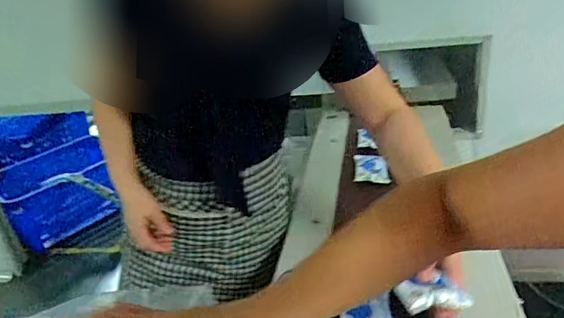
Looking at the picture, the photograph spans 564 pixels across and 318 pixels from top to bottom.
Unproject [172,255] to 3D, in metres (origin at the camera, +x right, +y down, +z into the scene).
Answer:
(-0.225, 0.197, 0.880)

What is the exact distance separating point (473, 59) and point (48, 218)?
192.0 cm

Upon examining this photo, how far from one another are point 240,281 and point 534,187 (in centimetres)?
70.2

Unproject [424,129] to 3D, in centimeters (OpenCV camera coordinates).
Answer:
(49.9, -10.4, 151.1)

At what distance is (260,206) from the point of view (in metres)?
0.866

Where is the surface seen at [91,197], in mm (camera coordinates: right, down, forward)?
(-912, 184, 2056)

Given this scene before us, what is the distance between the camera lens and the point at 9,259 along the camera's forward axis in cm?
196.4

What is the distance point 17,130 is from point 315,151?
61.22 inches

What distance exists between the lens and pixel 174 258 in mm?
889

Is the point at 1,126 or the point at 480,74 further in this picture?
the point at 1,126

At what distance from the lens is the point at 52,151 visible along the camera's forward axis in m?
2.175

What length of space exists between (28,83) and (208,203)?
3.406 ft

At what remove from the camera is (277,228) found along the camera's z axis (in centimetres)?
91.4

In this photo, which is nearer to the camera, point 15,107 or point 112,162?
point 112,162

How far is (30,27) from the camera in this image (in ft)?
4.140

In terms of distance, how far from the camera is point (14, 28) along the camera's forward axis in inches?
51.34

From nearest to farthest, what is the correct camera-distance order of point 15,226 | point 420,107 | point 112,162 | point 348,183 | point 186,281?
point 112,162 → point 186,281 → point 348,183 → point 420,107 → point 15,226

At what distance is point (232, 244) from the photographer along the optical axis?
34.16 inches

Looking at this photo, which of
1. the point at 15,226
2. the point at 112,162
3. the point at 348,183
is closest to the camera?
the point at 112,162

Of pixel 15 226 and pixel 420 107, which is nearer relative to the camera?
pixel 420 107

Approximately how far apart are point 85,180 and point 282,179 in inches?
57.80

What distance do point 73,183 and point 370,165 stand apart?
4.945 ft

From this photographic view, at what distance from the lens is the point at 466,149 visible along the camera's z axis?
1.528 m
